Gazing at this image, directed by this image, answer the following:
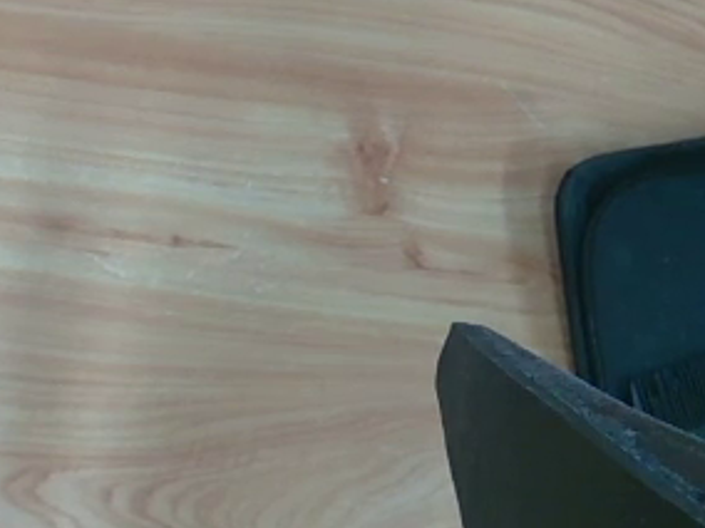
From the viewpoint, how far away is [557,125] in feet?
1.22

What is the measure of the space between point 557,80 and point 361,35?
0.220 ft

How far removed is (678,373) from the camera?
352 millimetres

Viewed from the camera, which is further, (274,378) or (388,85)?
(388,85)

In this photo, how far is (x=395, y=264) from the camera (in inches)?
13.88

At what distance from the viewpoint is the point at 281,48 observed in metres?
0.35

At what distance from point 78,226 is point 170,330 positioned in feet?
0.14

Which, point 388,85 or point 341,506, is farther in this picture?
point 388,85

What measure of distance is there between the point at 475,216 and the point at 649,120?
0.07 metres

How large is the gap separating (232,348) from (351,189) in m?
0.06

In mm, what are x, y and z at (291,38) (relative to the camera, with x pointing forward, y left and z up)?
(355, 21, 75)

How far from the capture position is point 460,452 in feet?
0.49

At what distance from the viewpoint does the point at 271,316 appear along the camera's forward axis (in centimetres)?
34.1

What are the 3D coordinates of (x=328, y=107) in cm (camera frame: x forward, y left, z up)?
(35.5, 0.9, 5.1)

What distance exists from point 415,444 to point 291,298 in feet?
0.19

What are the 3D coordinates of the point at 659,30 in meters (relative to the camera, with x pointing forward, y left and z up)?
(0.384, -0.101, 0.079)

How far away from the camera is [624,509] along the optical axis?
0.10 metres

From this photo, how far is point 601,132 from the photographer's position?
374 mm

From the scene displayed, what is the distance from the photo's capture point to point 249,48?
352mm
